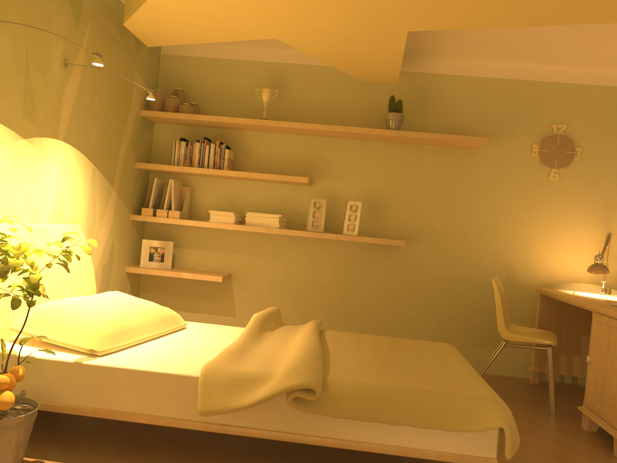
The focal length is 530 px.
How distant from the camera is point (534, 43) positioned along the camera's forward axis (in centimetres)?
365

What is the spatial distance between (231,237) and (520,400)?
7.97 ft

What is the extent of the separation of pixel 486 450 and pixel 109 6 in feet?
10.9

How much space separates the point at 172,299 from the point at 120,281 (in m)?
0.49

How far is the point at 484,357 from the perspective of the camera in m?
4.16

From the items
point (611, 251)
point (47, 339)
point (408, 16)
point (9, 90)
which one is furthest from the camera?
point (611, 251)

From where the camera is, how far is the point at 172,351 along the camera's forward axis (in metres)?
2.45

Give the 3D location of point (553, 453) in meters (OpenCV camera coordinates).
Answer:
(1.23, 1.11, 2.68)

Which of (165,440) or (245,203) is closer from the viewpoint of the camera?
(165,440)

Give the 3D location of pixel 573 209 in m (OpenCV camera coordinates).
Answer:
(2.04, -0.17, 4.11)

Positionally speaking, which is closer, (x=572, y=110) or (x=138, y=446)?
(x=138, y=446)

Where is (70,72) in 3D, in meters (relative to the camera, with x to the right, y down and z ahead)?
(-1.36, -0.91, 3.06)

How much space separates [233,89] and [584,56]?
2.62 m

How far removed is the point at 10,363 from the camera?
7.13 ft

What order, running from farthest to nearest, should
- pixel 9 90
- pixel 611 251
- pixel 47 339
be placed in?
1. pixel 611 251
2. pixel 9 90
3. pixel 47 339

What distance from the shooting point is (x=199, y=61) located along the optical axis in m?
4.34

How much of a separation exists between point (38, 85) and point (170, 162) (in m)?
1.62

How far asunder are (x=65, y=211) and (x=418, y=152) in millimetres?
2575

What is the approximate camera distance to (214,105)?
433cm

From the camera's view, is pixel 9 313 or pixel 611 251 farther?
pixel 611 251

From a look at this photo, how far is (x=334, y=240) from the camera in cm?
426

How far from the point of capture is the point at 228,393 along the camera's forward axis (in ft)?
6.64

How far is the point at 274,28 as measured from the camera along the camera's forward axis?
314 cm
